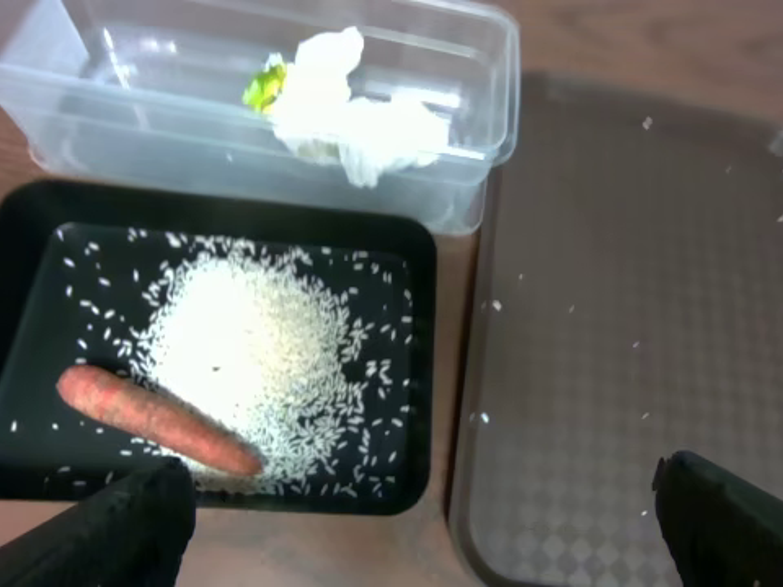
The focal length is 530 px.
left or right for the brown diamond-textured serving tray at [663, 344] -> right
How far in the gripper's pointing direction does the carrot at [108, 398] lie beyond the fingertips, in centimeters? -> 17.1 centimeters
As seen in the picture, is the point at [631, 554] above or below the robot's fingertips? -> below
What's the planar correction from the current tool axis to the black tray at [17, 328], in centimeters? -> left by 25.3 centimeters; down by 9.2 centimeters
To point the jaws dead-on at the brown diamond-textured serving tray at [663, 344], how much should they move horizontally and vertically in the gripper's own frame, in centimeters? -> right by 17.8 centimeters; down by 13.3 centimeters
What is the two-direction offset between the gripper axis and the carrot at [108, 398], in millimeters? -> left by 177 millimeters; down by 112 millimeters
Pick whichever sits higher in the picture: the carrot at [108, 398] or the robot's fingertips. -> the carrot at [108, 398]
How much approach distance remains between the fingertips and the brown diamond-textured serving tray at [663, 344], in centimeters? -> 26.4 centimeters
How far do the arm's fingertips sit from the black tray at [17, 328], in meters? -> 0.344 meters
